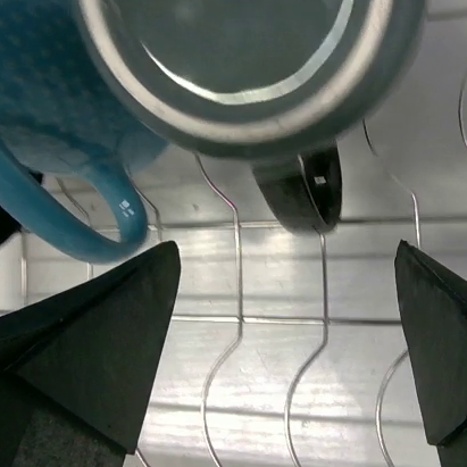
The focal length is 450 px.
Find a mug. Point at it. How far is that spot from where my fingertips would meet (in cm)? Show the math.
Where the fingertips would meet: pixel (285, 255), depth ≈ 14.9 cm
Mug: pixel (250, 43), depth ≈ 10.2 cm
Forward = object depth - fingertip depth = 10.2 - 14.9 = -4.7 cm
Right of the fingertips ≈ -0.6 cm
Down from the fingertips ≈ -5.4 cm
Total distance = √(forward² + right² + down²) = √((-4.7)² + (-0.6)² + (-5.4)²) = 7.2 cm
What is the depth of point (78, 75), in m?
0.143
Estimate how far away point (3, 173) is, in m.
0.126
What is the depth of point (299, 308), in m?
0.235
